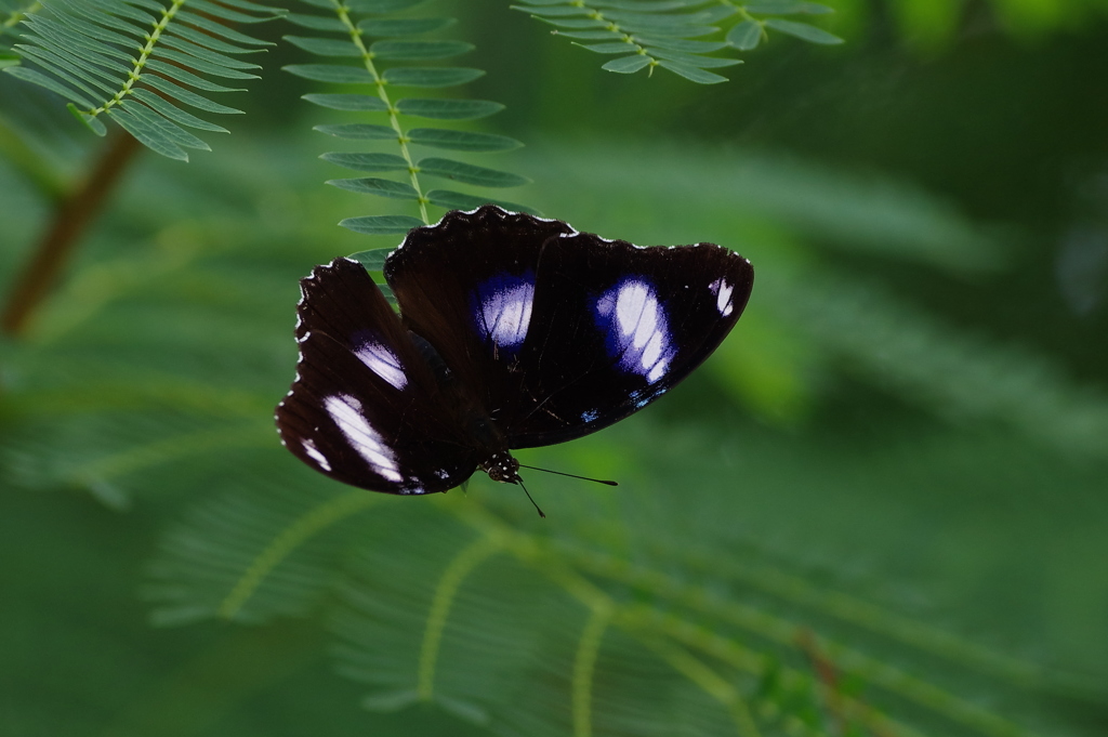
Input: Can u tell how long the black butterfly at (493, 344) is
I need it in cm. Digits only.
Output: 7.2
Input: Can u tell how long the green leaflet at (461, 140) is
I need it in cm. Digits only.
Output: 1.5
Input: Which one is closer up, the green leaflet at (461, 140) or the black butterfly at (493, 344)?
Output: green leaflet
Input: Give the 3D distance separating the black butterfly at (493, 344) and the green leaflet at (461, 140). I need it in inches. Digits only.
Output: 1.6
